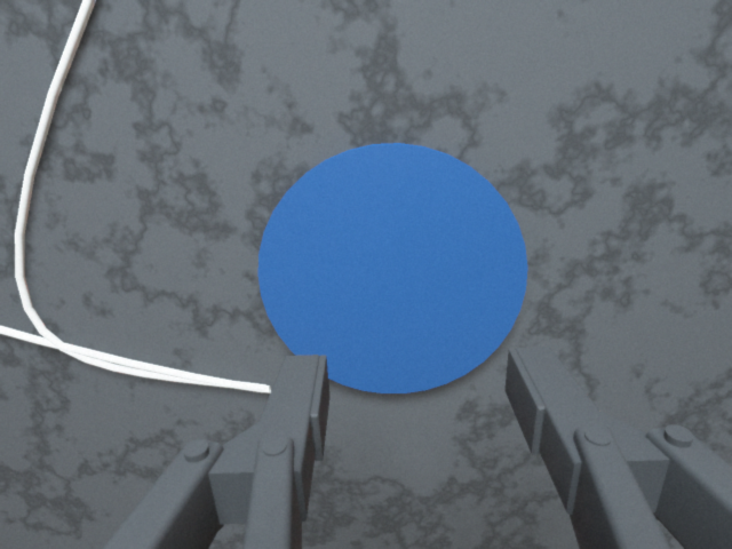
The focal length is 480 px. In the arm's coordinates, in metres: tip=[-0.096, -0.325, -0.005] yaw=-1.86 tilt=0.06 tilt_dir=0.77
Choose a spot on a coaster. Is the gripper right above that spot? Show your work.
Coaster: pixel (392, 268)
Where the gripper would land: (410, 289)
Gap right in the image ≈ -0.006 m
Gap up in the image ≈ 0.009 m
Image right, in the arm's axes = (cos(yaw), sin(yaw)) = (cos(-1.86), sin(-1.86)) = (-0.285, -0.958)
Image up, in the arm's axes = (-sin(yaw), cos(yaw)) = (0.958, -0.285)
Move = gap right × image right + gap up × image up = -0.006 × (-0.285, -0.958) + 0.009 × (0.958, -0.285) = (0.010, 0.003) m
New position = tip + move = (-0.096, -0.325) + (0.010, 0.003) = (-0.086, -0.322) m
Distance to move = √(0.010² + 0.003²) = 0.010 m
Lined up (within 0.02 m)? 0.010 < 0.02, so yes
